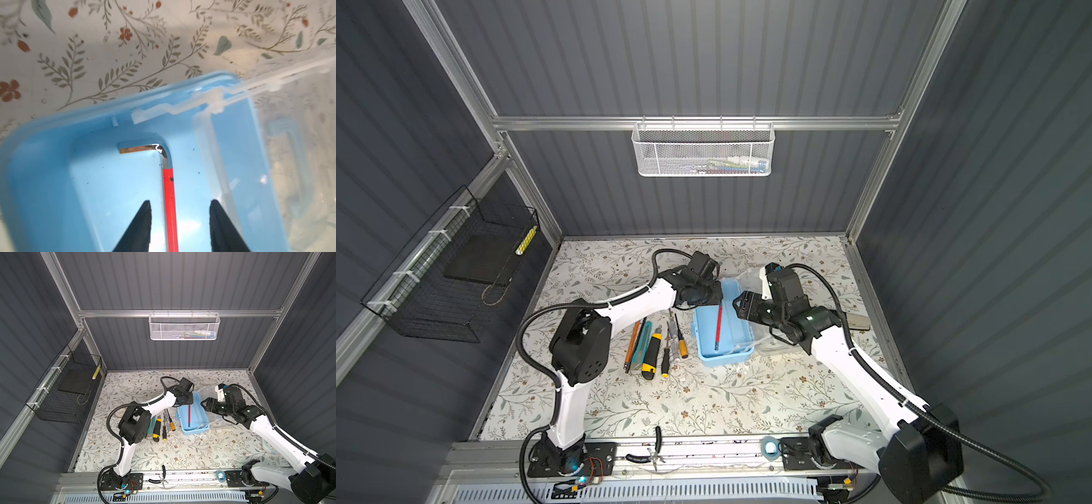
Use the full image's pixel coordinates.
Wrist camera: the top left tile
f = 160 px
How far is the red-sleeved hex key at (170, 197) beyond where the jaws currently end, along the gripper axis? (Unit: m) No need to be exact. 0.05 m.
